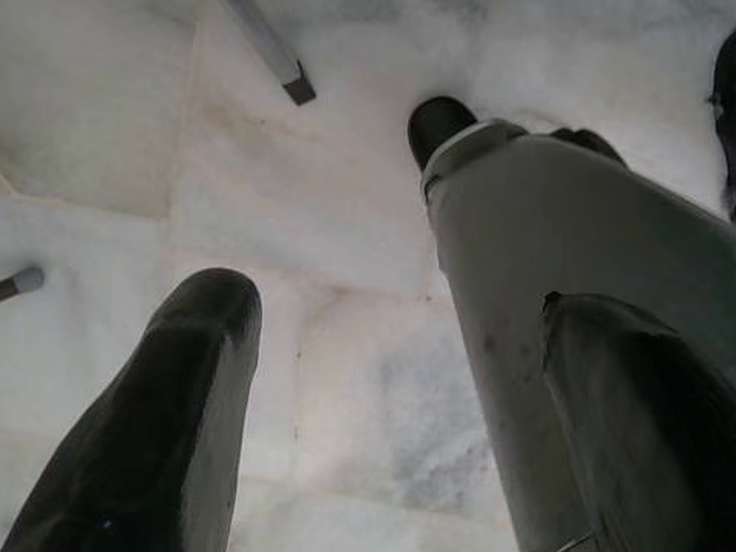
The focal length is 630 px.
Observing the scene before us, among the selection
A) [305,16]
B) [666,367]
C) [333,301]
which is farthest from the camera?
[333,301]

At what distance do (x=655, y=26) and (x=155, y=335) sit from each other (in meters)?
0.619

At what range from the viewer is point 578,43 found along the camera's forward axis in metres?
0.572

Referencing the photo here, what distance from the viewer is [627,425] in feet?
0.246

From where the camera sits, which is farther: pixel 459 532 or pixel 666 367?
pixel 459 532

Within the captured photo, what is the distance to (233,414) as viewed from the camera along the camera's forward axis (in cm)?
8.2

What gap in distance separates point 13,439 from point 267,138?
1.556ft

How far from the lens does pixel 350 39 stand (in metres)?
0.574

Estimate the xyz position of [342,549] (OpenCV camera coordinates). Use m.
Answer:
(-0.030, 0.325, 0.750)

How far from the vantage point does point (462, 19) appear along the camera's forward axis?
567mm

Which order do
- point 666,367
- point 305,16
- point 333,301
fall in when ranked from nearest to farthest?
point 666,367, point 305,16, point 333,301

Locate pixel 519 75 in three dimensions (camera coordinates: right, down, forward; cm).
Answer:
(14.3, -18.9, 58.1)

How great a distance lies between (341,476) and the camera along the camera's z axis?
2.358 feet

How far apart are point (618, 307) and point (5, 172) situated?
685 millimetres

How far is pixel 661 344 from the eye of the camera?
0.078 m

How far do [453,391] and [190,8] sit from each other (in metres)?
0.474

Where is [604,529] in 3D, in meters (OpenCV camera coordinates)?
(0.031, 0.033, 0.084)

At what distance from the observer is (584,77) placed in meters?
0.581

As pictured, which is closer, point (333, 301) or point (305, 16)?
point (305, 16)

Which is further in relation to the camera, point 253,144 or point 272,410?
point 272,410

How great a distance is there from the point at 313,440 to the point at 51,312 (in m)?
0.323

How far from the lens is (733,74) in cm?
56.7

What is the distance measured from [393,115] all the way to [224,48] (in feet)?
0.574
